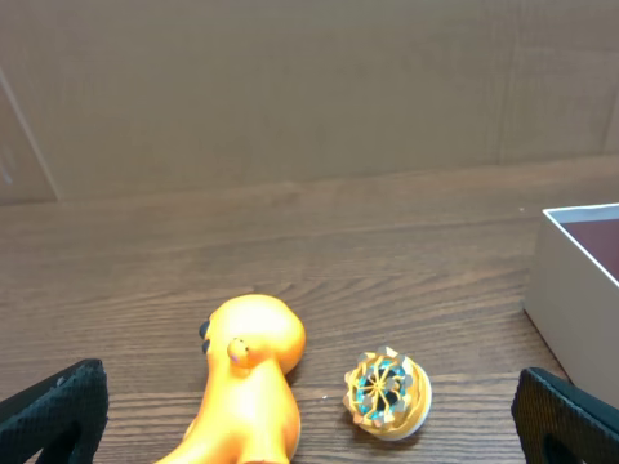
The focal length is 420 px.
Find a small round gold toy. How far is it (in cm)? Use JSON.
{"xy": [387, 400], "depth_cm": 24.5}
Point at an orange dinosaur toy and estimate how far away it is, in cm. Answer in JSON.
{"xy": [244, 429], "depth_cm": 20.3}
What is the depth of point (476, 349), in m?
0.308
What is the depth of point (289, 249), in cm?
45.6
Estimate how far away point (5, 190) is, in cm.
63.8
